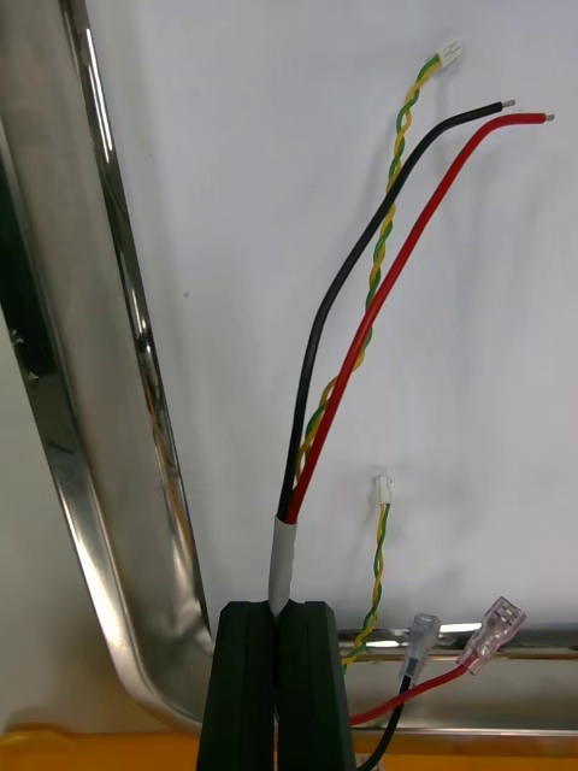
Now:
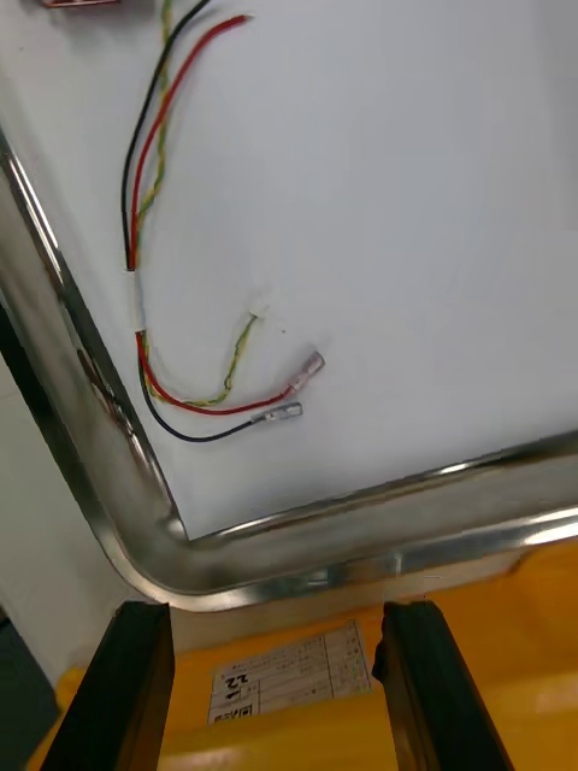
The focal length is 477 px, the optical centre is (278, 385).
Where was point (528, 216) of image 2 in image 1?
out of view
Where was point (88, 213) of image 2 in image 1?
[194, 218]
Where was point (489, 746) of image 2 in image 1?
on the gripper
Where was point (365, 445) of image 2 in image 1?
[459, 577]
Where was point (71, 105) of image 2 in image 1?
[214, 53]
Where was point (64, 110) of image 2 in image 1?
[200, 57]
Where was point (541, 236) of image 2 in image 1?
out of view
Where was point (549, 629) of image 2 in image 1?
out of view
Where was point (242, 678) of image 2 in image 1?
out of view
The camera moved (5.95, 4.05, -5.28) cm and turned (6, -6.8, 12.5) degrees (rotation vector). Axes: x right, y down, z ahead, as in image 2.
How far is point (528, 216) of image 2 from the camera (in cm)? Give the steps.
Match in image 1: out of view, so can't triangulate
Depth by eye ≈ 16.8 cm
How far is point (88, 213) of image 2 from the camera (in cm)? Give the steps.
Match in image 1: (194, 218)
Lens distortion: small
Corrected for the turn = (194, 218) rotated by (-6, 6.8, -12.5) degrees = (225, 289)
Shift in x = 225 - 88 = 137 px
Pixels from centre = 225 - 278 = -53 px
Depth = (focal length · move right - pixels from centre · move ahead) / shift = (477 · 5.95 - (-53) · (-5.28)) / 137 = (2838.15 - 279.84) / 137 = 2558.31 / 137 = 18.7 cm
